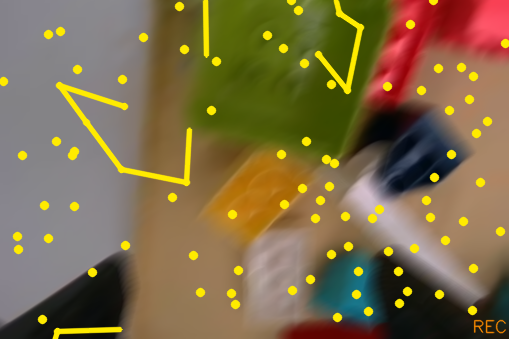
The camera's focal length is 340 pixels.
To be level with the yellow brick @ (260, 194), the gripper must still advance 0.071 m.
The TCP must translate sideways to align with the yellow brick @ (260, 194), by 0.005 m right.
